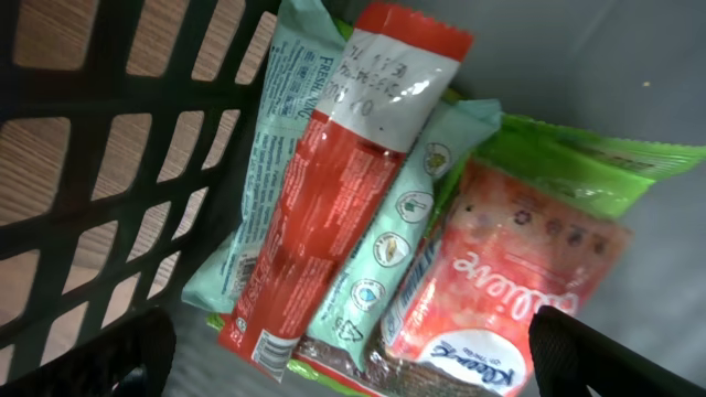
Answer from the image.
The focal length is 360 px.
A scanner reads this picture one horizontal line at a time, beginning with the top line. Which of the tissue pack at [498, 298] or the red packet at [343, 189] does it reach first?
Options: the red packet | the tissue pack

the red packet

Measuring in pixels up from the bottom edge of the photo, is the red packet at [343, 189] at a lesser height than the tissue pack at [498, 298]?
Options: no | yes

no

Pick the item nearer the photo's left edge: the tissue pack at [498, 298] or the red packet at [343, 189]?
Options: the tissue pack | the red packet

the red packet

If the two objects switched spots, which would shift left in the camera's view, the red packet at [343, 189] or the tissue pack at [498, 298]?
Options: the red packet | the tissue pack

the tissue pack

